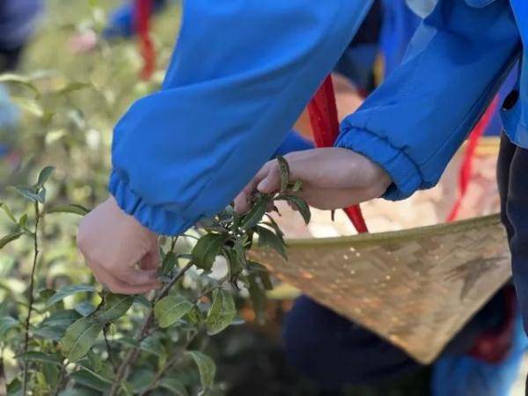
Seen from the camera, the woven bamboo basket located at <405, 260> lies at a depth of 75.7 in.
